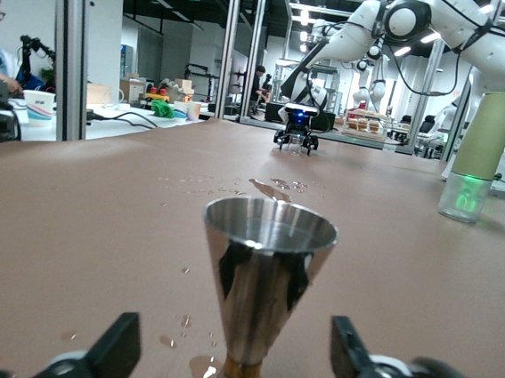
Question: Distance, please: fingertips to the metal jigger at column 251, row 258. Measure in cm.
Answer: roughly 7.3 centimeters

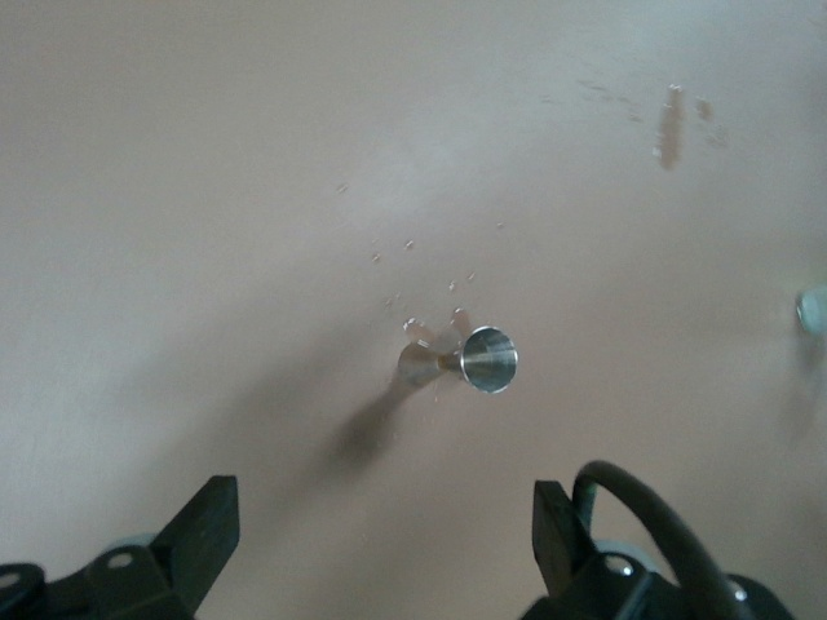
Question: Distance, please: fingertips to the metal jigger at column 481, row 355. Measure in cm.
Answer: roughly 22.5 centimeters

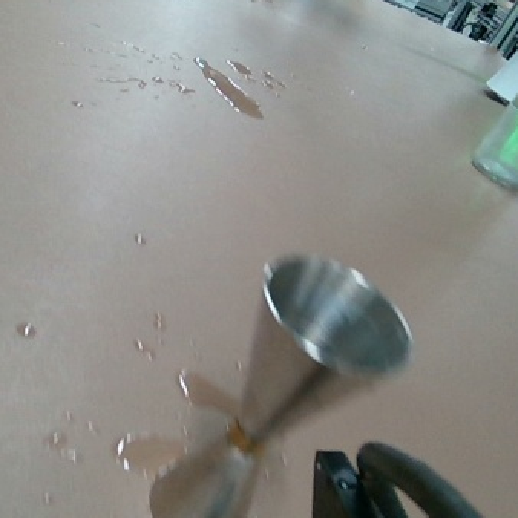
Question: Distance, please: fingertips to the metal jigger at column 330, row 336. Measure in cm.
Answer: roughly 7.5 centimeters

